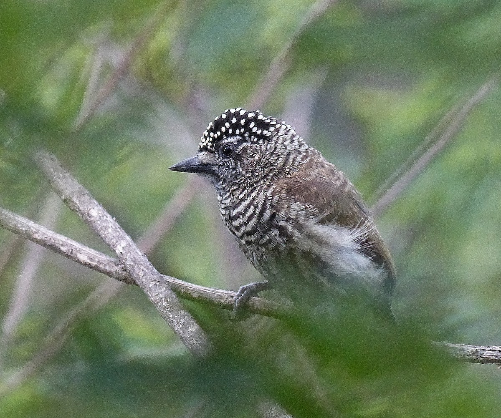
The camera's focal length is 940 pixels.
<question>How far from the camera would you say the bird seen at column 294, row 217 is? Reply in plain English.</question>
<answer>I'd say 286mm.</answer>
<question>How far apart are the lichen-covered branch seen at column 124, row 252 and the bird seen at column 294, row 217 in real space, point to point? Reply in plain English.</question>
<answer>Roughly 64mm.</answer>
